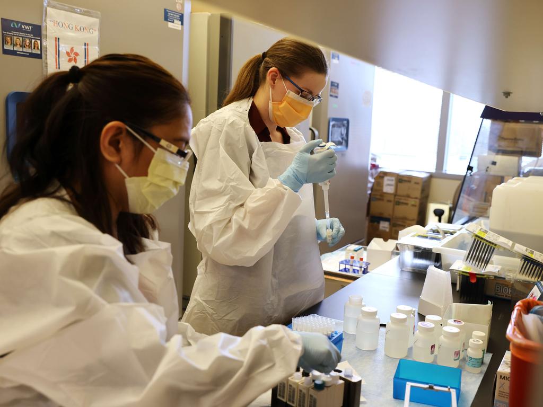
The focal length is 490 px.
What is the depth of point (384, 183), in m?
5.02
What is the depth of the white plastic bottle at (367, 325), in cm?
137.0
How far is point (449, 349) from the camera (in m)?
1.28
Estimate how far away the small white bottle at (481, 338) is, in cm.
133.0
